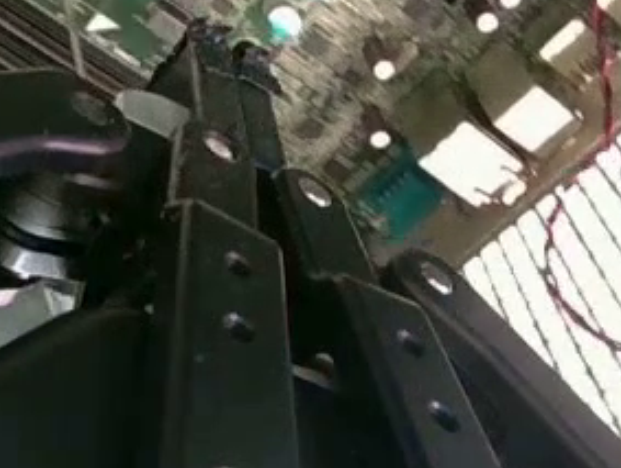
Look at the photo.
Checking: how far is the surface at x=411, y=447 from the surface at x=611, y=455 in centimeters?

3.4 centimeters

Is it more than 44 centimeters from the camera to the surface at x=391, y=150?

no

closer one? the surface at x=411, y=447 / the surface at x=611, y=455

the surface at x=411, y=447

please estimate depth for the surface at x=115, y=368
Answer in centimeters.

7.9 centimeters

